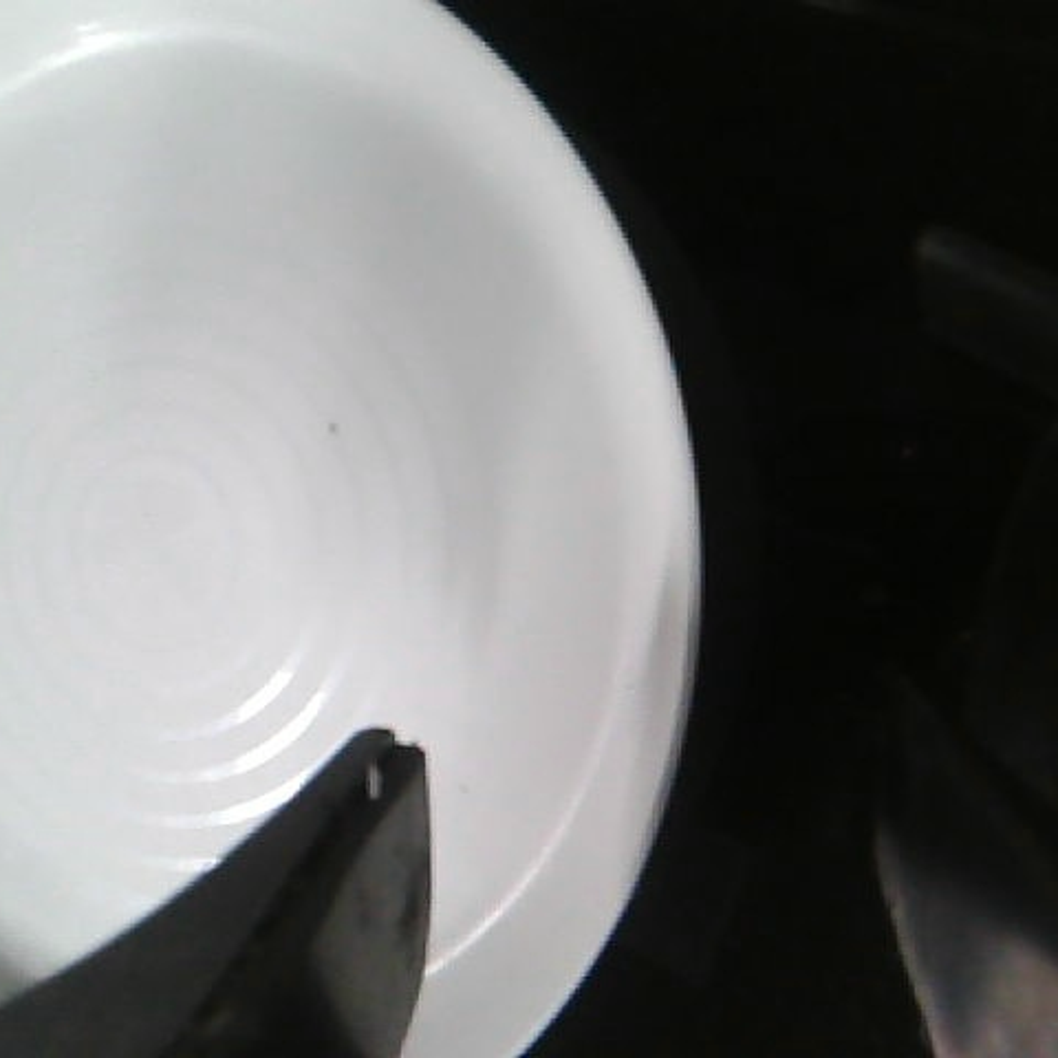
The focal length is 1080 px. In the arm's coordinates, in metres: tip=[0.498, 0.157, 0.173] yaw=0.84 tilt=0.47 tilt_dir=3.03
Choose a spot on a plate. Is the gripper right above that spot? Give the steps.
Plate: at (309, 439)
Going straight down, the gripper lands at: (726, 735)
Offset right in the picture ≈ -0.062 m
Offset up in the picture ≈ 0.044 m
Picture right, in the arm's axes = (cos(yaw), sin(yaw)) = (cos(0.84), sin(0.84)) = (0.667, 0.745)
Picture up, in the arm's axes = (-sin(yaw), cos(yaw)) = (-0.745, 0.667)
Move = offset right * picture right + offset up * picture up = -0.062 * (0.667, 0.745) + 0.044 * (-0.745, 0.667) = (-0.074, -0.017) m
Goal = tip + move = (0.498, 0.157) + (-0.074, -0.017) = (0.424, 0.140) m
Distance to move = sqrt((-0.074)^2 + (-0.017)^2) = 0.076 m
Lined up (within 0.02 m)? 0.076 >= 0.02, so no
